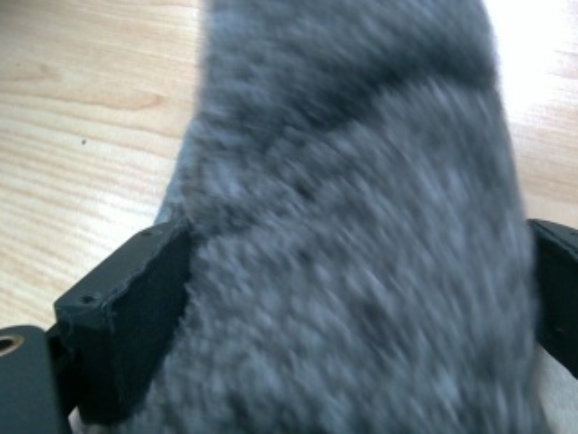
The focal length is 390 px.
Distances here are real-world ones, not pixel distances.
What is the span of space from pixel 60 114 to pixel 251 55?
0.075 metres

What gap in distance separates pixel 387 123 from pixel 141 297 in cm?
6.5

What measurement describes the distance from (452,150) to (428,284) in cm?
3.4

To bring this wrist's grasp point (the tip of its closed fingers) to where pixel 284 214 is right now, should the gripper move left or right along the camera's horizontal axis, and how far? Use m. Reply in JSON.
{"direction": "left", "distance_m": 0.019}

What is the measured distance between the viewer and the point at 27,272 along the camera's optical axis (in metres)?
0.115

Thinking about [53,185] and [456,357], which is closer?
[456,357]

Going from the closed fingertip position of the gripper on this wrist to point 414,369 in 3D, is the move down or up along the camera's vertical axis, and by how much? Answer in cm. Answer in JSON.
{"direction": "down", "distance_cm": 2.1}

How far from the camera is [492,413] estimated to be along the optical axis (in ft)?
0.223

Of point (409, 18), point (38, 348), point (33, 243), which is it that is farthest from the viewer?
point (33, 243)

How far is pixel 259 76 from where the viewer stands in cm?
11.3

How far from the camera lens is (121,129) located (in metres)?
0.138

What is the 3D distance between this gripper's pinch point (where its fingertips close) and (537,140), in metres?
0.069

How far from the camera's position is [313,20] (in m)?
0.108

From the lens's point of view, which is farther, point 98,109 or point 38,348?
point 98,109

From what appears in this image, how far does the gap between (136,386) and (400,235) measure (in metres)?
0.057

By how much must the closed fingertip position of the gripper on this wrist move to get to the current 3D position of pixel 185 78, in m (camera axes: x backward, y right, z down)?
(-0.037, -0.056, -0.057)

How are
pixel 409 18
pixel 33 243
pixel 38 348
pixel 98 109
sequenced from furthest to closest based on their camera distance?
pixel 98 109
pixel 33 243
pixel 409 18
pixel 38 348

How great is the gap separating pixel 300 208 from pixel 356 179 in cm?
1.5

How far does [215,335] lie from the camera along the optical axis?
0.082 metres

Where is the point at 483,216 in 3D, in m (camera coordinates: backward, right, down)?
(-0.084, 0.043, 0.000)

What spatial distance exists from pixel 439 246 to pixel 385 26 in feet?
0.191

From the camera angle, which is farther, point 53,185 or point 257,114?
point 53,185

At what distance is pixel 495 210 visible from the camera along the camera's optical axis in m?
0.086

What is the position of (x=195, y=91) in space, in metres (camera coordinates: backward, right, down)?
(-0.144, -0.033, -0.045)

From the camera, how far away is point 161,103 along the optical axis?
5.61 inches

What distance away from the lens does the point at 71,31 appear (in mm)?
168

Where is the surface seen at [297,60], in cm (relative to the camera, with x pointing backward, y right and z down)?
(-10.8, 0.3, -4.3)
